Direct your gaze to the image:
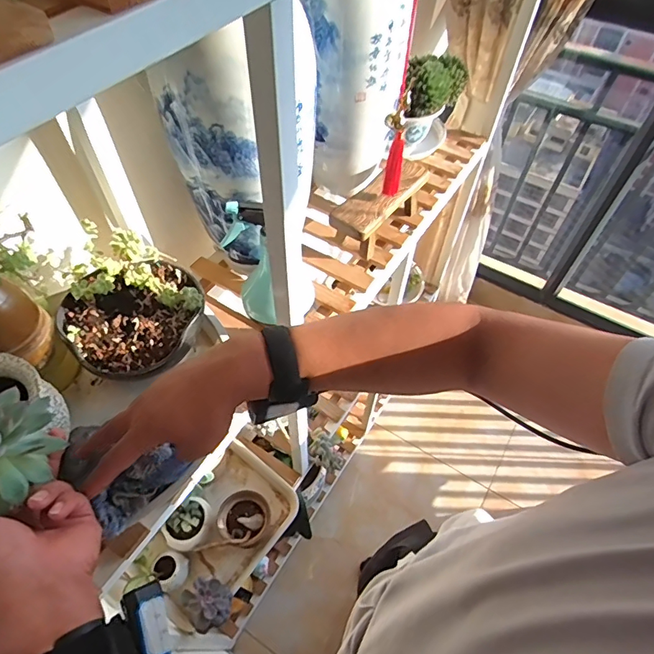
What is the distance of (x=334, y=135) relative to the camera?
81.4 cm

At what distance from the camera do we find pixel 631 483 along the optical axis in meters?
0.28

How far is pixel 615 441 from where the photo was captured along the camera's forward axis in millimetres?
303

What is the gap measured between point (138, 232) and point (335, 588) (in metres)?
1.31

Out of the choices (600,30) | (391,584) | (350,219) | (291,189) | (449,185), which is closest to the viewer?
(291,189)

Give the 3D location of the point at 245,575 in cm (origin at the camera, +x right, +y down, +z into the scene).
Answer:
(-16.7, 51.2, 94.1)

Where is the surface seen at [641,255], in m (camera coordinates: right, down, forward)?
(1.362, -0.308, 1.976)

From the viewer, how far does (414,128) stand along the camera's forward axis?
0.98 meters

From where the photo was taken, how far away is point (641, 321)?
1.76 meters

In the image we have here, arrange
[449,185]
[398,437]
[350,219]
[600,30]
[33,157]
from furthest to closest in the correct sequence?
[398,437] > [600,30] > [449,185] > [350,219] > [33,157]

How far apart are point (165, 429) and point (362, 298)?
1.548 ft

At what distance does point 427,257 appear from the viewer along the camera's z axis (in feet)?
5.52

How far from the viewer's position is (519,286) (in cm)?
196.9

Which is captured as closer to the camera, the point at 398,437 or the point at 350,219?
the point at 350,219

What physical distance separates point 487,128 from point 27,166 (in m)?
1.16

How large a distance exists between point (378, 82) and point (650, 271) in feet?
6.25

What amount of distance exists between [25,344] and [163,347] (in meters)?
0.14

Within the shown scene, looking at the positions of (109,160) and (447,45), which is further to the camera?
(447,45)

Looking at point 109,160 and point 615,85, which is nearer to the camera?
point 109,160

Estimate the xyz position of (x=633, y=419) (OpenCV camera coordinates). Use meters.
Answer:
(0.193, 0.058, 0.286)

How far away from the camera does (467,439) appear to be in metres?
1.72

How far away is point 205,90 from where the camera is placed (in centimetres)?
51.2

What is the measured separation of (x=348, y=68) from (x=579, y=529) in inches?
27.79
